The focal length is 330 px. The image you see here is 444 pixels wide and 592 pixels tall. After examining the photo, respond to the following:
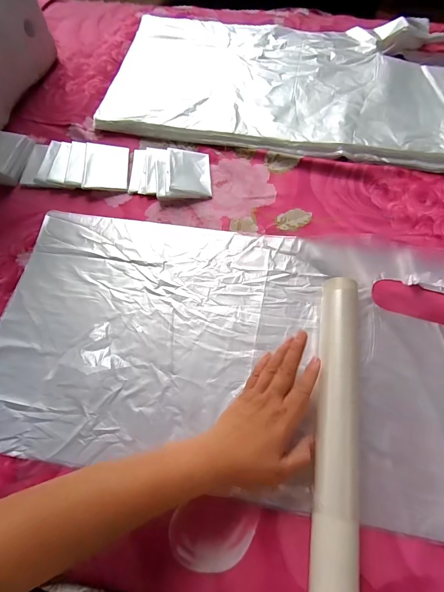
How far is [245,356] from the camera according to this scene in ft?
1.223

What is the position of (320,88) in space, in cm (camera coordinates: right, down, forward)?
(16.1, -34.1, 53.4)

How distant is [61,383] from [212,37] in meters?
0.632

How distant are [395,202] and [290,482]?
38.2cm

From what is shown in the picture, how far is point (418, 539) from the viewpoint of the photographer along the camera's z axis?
29.4cm

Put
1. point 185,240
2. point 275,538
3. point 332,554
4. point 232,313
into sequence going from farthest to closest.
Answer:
point 185,240, point 232,313, point 275,538, point 332,554

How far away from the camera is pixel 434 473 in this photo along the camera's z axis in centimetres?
31.3

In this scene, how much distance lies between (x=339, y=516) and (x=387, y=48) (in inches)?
27.44

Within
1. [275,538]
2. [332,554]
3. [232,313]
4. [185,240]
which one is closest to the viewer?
[332,554]

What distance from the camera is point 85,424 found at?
1.146 ft

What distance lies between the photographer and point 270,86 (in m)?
0.538

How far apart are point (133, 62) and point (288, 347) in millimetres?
554

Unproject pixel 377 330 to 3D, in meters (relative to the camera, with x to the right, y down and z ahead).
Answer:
(0.180, 0.040, 0.376)

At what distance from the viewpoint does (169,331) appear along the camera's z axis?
38.8 centimetres

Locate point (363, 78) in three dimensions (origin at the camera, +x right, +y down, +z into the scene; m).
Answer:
(0.231, -0.356, 0.534)

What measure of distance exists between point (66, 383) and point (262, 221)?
1.046ft

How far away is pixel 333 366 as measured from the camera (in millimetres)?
335

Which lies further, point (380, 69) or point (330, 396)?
point (380, 69)

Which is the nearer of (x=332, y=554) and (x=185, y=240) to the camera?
(x=332, y=554)

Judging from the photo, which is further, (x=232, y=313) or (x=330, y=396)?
(x=232, y=313)

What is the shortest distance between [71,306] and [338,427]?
0.337 meters

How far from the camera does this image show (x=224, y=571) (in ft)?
0.956

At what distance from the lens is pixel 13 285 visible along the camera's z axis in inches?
16.77
